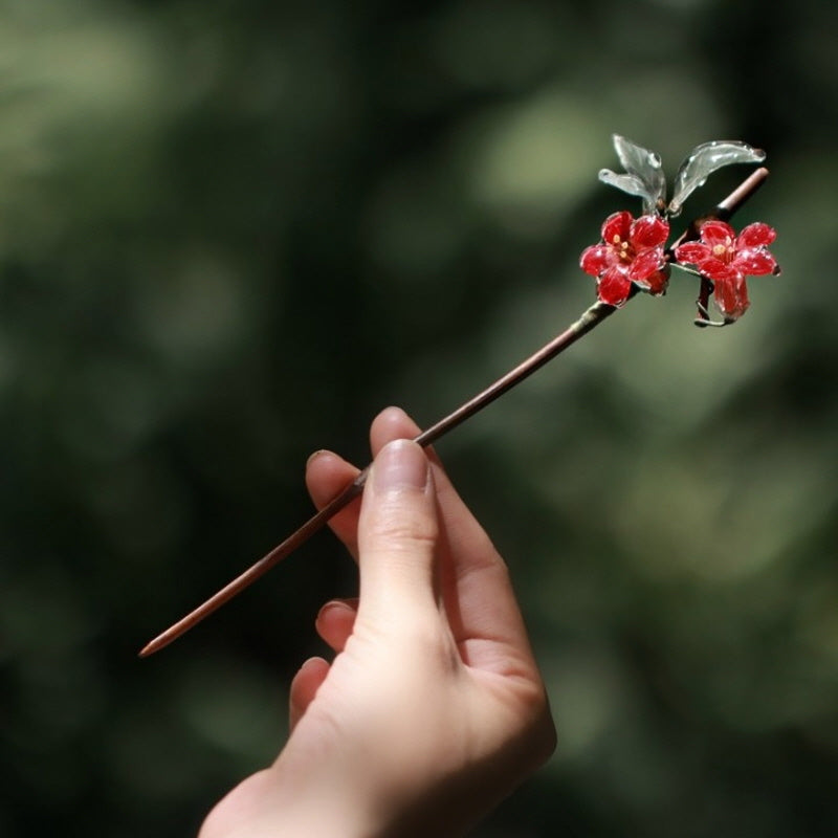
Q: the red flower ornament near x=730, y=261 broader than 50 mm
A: Nope.
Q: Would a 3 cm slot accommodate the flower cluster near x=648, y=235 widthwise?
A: Nope.
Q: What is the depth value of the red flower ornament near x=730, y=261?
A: 42.4 cm.
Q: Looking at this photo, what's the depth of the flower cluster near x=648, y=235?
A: 42.5 cm.
